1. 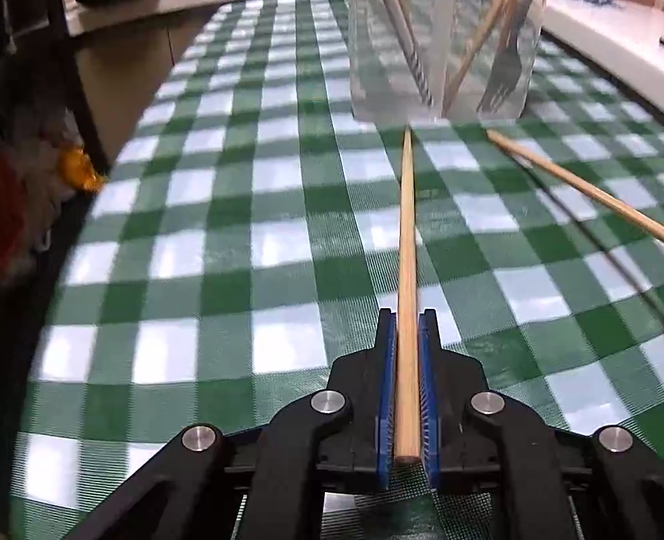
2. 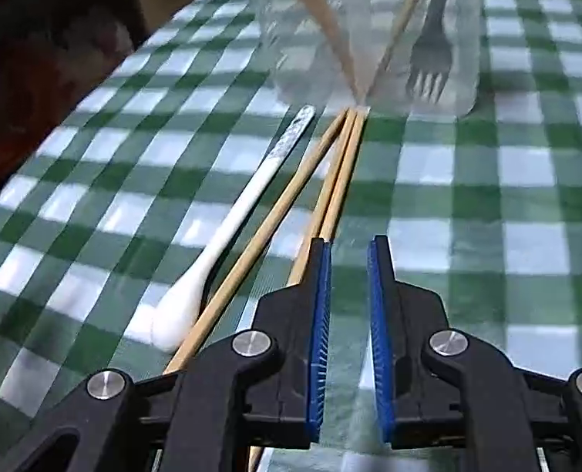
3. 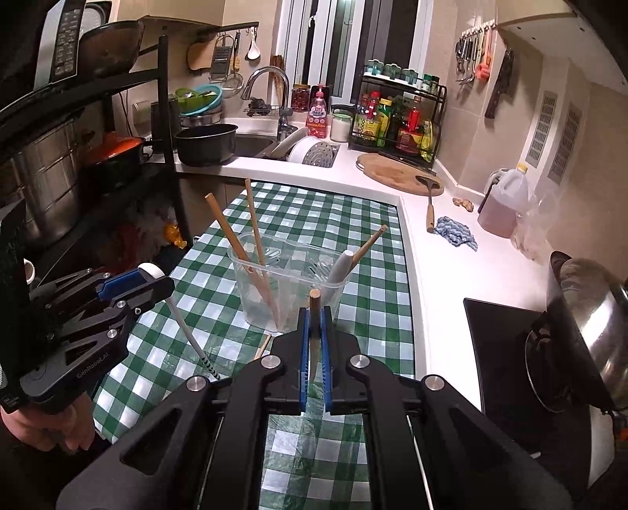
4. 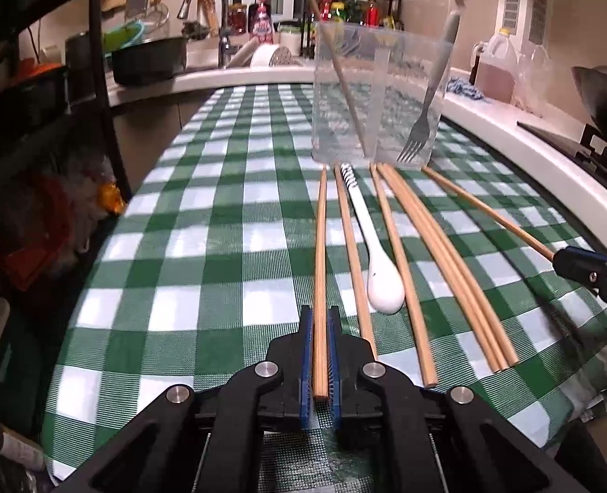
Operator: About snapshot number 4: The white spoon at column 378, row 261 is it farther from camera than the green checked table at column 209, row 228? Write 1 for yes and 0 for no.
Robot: 0
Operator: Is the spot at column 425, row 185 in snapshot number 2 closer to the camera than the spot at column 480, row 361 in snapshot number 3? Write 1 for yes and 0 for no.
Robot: 1
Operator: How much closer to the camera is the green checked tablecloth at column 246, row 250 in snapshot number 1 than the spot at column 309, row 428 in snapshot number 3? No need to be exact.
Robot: 0.05 meters
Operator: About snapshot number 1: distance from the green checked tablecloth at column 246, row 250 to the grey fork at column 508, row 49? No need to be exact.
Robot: Roughly 0.23 meters
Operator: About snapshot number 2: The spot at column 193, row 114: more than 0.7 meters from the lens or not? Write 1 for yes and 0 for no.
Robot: 0
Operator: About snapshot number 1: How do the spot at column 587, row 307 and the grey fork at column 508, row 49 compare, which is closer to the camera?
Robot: The spot at column 587, row 307
